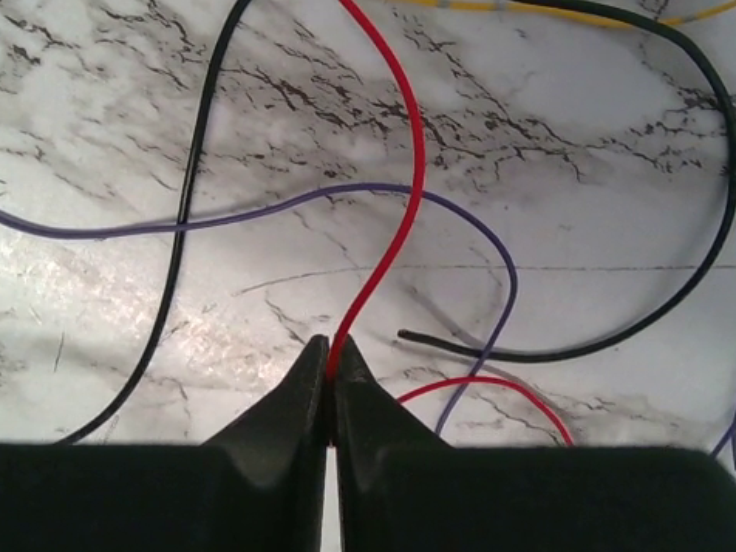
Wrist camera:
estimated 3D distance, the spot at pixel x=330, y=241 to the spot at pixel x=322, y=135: 30 mm
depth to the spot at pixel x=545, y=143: 168 mm
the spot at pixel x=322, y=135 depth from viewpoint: 160 mm
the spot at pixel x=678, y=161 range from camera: 175 mm
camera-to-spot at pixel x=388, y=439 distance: 83 mm
